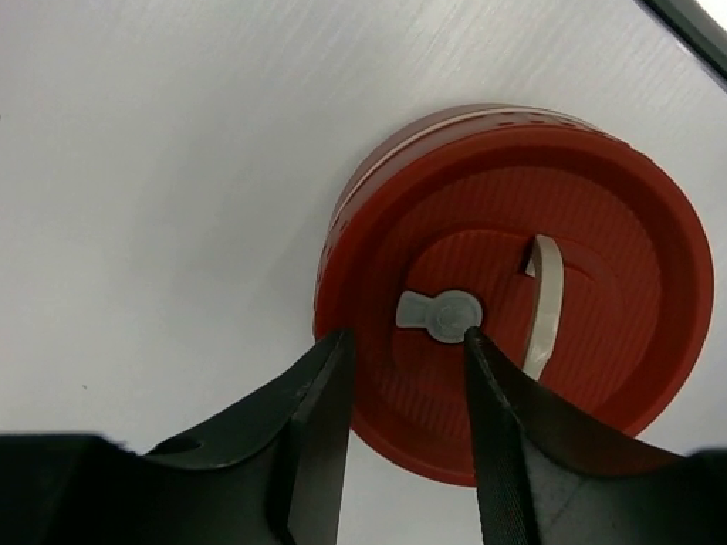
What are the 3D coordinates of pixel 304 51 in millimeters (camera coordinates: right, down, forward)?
(-19, -73, 184)

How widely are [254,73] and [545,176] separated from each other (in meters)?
0.10

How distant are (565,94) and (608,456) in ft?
0.52

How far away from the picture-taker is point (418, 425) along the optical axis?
6.77 inches

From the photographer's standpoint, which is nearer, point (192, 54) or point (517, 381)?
point (517, 381)

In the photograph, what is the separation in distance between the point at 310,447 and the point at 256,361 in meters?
0.14

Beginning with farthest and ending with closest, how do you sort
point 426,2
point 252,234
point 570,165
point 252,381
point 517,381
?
1. point 252,381
2. point 252,234
3. point 426,2
4. point 570,165
5. point 517,381

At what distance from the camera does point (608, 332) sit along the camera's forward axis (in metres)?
0.16

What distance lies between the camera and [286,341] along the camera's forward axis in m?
0.22

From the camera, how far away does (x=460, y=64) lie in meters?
0.19

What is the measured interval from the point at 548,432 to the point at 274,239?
0.15 m

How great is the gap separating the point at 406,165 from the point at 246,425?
7.8 centimetres

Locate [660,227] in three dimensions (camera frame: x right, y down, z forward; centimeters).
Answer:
(8.2, -1.2, 14.6)

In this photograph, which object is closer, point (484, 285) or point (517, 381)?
point (517, 381)

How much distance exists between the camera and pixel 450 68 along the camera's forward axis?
0.19 meters

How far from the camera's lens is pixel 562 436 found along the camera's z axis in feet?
0.25

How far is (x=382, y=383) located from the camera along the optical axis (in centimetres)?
16.5

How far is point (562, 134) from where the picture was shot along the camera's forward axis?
0.13 m

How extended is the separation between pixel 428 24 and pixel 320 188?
66 mm

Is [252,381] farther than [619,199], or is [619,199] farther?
[252,381]

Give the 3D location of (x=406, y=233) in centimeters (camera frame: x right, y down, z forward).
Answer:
(1.2, -1.0, 14.8)

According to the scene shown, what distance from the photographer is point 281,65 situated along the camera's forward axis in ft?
0.61

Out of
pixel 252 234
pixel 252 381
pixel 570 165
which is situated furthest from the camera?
pixel 252 381
